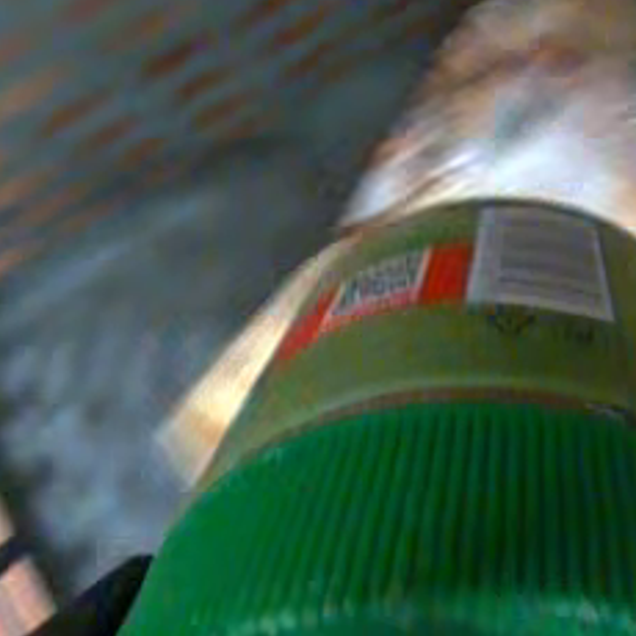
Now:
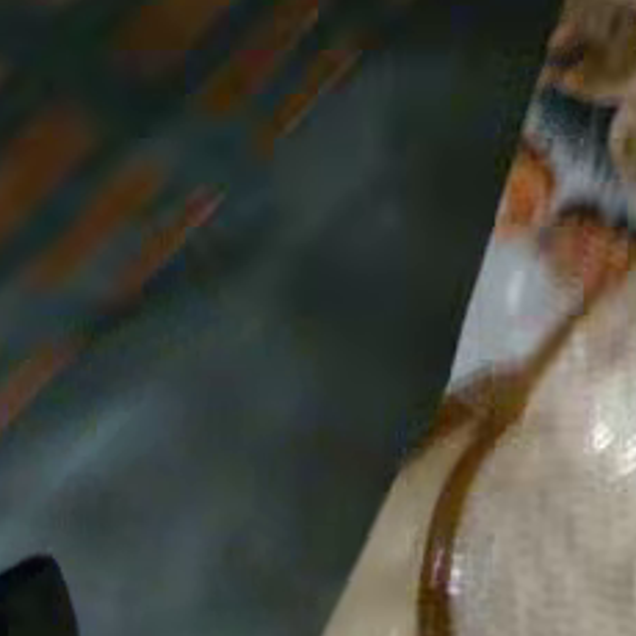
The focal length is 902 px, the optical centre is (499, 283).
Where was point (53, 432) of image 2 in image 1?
[140, 228]
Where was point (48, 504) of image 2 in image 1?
[127, 262]
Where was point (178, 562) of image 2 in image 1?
[179, 307]
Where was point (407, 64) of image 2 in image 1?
[356, 102]
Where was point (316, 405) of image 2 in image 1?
[267, 251]
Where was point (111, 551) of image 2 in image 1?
[150, 293]
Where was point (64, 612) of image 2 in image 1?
on the gripper
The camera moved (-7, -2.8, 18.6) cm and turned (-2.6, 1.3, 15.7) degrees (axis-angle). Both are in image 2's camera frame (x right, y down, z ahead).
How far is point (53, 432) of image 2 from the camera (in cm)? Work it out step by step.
Same point in image 1: (140, 228)
Lens distortion: small
Without the rotation = (140, 228) rotated by (2.6, -1.3, -15.7) degrees = (109, 290)
Parallax in y = 290 - 432 = -142 px
Pixels from centre = 290 - 283 = 7 px
Depth = (focal length * move down - pixels from centre * move ahead) / parallax = (902 * (-2.8) - 7 * 18.6) / (-142) = (-2525.6 - 130.2) / (-142) = -2655.8 / (-142) = 18.7 cm
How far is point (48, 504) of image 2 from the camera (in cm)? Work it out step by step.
Same point in image 1: (127, 262)
Lens distortion: small
Without the rotation = (127, 262) rotated by (2.6, -1.3, -15.7) degrees = (106, 326)
Parallax in y = 326 - 504 = -178 px
Pixels from centre = 326 - 283 = 43 px
Depth = (focal length * move down - pixels from centre * move ahead) / parallax = (902 * (-2.8) - 43 * 18.6) / (-178) = (-2525.6 - 799.8) / (-178) = -3325.4 / (-178) = 18.7 cm
